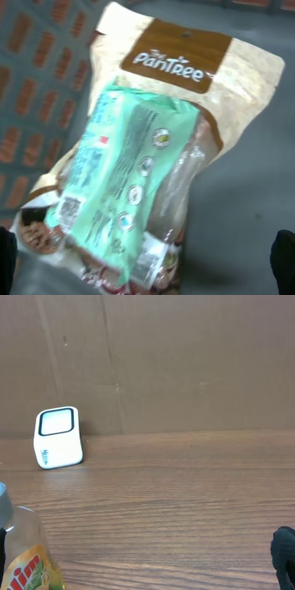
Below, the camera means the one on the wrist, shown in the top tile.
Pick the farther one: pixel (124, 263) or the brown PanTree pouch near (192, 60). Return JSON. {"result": "brown PanTree pouch near (192, 60)"}
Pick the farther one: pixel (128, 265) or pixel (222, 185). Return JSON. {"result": "pixel (222, 185)"}
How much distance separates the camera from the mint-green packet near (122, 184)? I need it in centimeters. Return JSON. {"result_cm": 17.3}
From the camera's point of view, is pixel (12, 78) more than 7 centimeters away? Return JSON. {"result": true}
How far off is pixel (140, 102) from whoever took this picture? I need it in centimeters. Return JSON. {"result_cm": 17.9}
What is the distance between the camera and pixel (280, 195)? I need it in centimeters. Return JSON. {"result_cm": 19.7}
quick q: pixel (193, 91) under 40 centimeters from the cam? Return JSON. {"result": true}
